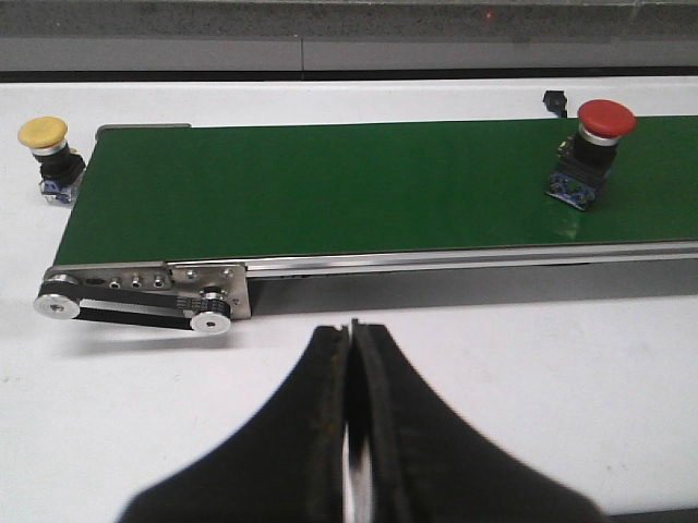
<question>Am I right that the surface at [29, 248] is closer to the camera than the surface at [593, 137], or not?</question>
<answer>Nope.</answer>
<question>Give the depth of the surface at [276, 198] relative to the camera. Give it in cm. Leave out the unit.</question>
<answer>41.2</answer>
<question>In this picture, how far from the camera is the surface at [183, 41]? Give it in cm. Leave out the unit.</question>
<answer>60.0</answer>
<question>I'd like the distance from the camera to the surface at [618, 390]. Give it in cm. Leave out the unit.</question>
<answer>39.3</answer>
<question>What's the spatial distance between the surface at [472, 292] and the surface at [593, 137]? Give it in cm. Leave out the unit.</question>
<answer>15.1</answer>
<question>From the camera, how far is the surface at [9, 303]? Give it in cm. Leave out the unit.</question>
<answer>42.1</answer>
